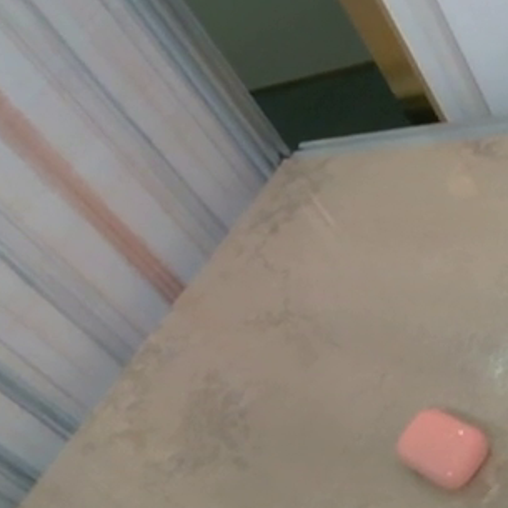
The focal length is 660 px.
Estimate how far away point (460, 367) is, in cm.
49.1
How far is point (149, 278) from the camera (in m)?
0.876
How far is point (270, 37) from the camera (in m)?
3.281
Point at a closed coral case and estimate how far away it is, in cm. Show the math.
Location: (442, 448)
Endpoints: (409, 424), (478, 470)
Span in the image = sqrt((478 - 409)^2 + (470 - 424)^2) = 83 px
Actual span ≈ 5.6 cm
Depth = focal length * actual span / span in the image = 660 * 5.6 / 83 = 44.5 cm
